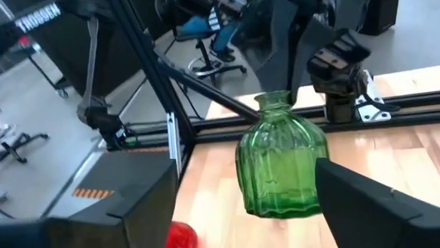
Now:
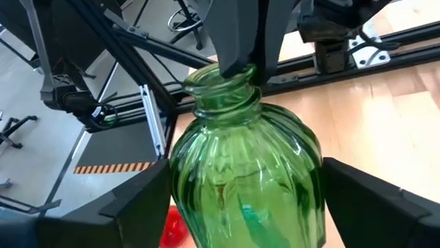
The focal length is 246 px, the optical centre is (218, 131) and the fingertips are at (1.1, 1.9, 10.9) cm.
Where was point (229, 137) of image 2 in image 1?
[273, 126]
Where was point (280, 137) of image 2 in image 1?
[302, 129]
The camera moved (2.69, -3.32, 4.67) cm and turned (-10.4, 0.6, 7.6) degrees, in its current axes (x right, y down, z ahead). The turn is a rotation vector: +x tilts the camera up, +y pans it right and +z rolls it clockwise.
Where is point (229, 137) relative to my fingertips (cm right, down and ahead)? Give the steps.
Same point in image 1: (273, 126)
Lens distortion: small
With the camera's turn undone = (273, 126) rotated by (10.4, -0.6, -7.6) degrees = (267, 74)
Disparity in y = 74 - 137 = -63 px
Pixels from centre = 74 - 131 = -57 px
Depth = (focal length * move down - pixels from centre * move ahead) / disparity = (246 * (-3.32) - (-57) * 4.67) / (-63) = (-816.72 - (-266.19)) / (-63) = -550.53 / (-63) = 8.7 cm
Right of the camera = (x - centre x) * depth / focal length = (229 - 218) * 8.7 / 246 = 0.4 cm
Down from the camera = (y - centre y) * depth / focal length = (137 - 131) * 8.7 / 246 = 0.2 cm
Offset = (right, down, depth) - fingertips = (0.4, 0.2, 8.7) - (1.1, 1.9, 10.9) = (-0.7, -1.7, -2.2) cm
Between the fingers? no
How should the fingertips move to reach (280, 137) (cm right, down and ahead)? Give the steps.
Same point in image 1: (302, 129)
Lens distortion: small
With the camera's turn undone = (302, 129) rotated by (10.4, -0.6, -7.6) degrees = (297, 73)
Disparity in y = 73 - 137 = -64 px
Pixels from centre = 73 - 131 = -58 px
Depth = (focal length * move down - pixels from centre * move ahead) / disparity = (246 * (-3.32) - (-58) * 4.67) / (-64) = (-816.72 - (-270.86)) / (-64) = -545.86 / (-64) = 8.5 cm
Right of the camera = (x - centre x) * depth / focal length = (280 - 218) * 8.5 / 246 = 2.1 cm
Down from the camera = (y - centre y) * depth / focal length = (137 - 131) * 8.5 / 246 = 0.2 cm
Offset = (right, down, depth) - fingertips = (2.1, 0.2, 8.5) - (1.1, 1.9, 10.9) = (1.0, -1.7, -2.4) cm
Between the fingers? no
